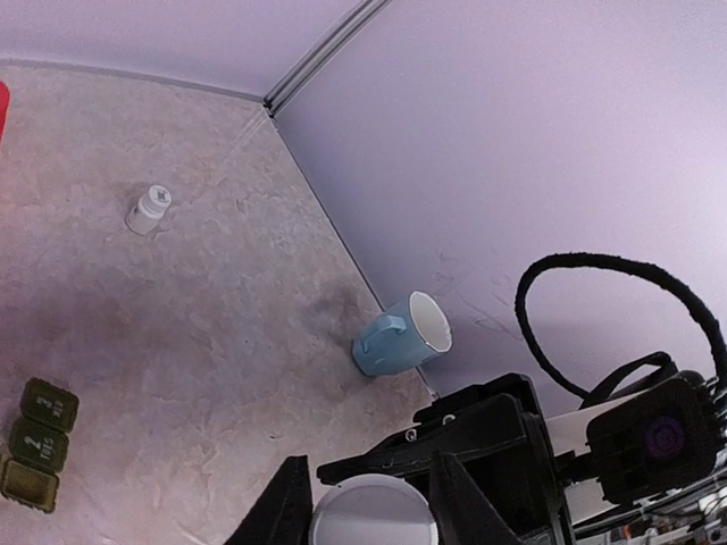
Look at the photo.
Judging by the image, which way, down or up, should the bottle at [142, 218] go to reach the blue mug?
down
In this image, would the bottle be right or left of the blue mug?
left
